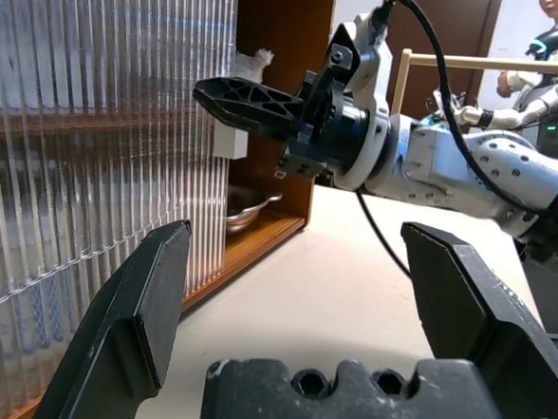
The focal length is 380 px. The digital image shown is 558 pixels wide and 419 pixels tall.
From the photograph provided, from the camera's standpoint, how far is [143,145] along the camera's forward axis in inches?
9.15

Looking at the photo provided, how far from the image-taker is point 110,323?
0.065m

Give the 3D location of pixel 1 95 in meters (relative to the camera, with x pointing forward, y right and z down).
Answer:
(0.155, -0.117, -0.048)

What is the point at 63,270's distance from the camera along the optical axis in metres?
0.195

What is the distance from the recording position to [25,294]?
17.9 centimetres

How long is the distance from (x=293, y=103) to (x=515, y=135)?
16.3 cm

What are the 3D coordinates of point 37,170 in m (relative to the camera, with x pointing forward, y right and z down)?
(0.174, -0.114, -0.018)

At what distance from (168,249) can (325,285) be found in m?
0.305

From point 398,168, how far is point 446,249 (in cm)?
18.6

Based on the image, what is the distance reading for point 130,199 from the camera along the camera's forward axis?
22.9 centimetres

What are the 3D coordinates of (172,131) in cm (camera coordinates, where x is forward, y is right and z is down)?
(25.3, -7.2, -5.3)

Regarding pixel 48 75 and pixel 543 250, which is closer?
pixel 48 75

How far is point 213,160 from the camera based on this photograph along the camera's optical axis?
0.301 metres

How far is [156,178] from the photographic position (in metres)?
0.246

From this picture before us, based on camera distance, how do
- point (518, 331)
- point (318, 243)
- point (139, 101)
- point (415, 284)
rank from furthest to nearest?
point (318, 243) → point (139, 101) → point (415, 284) → point (518, 331)

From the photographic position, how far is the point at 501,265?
463 millimetres

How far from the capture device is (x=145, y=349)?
0.071 m

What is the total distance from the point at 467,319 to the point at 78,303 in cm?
20.3

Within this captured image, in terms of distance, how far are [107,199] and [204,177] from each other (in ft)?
0.300

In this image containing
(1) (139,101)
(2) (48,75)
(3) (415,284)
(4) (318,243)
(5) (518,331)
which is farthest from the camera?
(4) (318,243)

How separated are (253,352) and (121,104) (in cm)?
18.7

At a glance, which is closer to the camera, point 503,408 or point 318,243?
point 503,408
